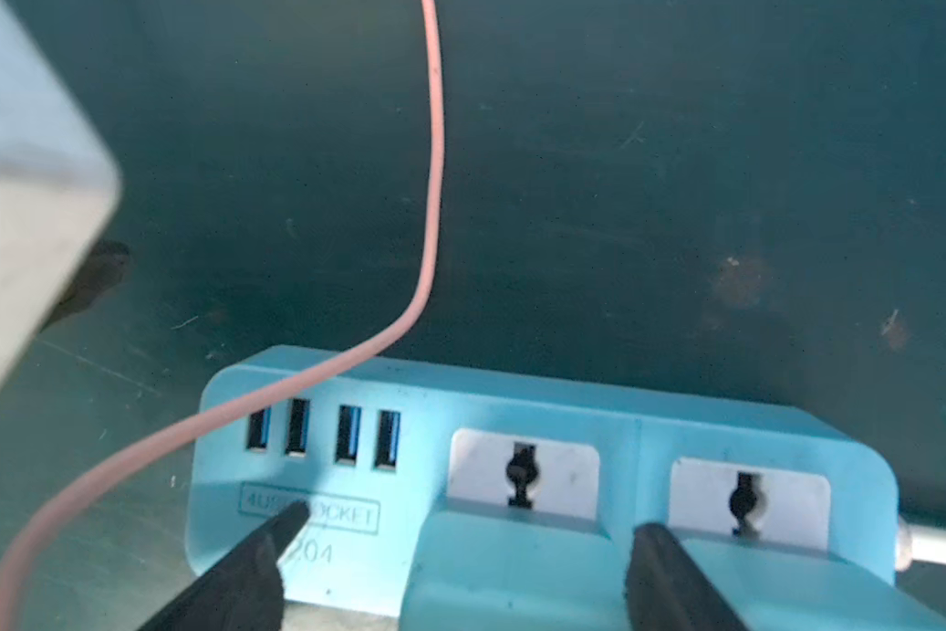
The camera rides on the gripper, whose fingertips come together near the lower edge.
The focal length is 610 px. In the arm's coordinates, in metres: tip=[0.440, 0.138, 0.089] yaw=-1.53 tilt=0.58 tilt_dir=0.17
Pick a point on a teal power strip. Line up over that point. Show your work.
Teal power strip: pixel (478, 486)
Where the gripper would land: (451, 541)
Gap right in the image ≈ 0.004 m
Gap up in the image ≈ 0.000 m
Image right, in the arm's axes = (cos(yaw), sin(yaw)) = (cos(-1.53), sin(-1.53)) = (0.041, -0.999)
Image up, in the arm's axes = (-sin(yaw), cos(yaw)) = (0.999, 0.041)
Move = gap right * image right + gap up * image up = 0.004 * (0.041, -0.999) + 0.000 * (0.999, 0.041) = (0.000, -0.004) m
Goal = tip + move = (0.440, 0.138) + (0.000, -0.004) = (0.440, 0.134) m
Distance to move = sqrt(0.000^2 + (-0.004)^2) = 0.004 m
Lined up before moving (within 0.02 m)? 0.004 < 0.02, so yes
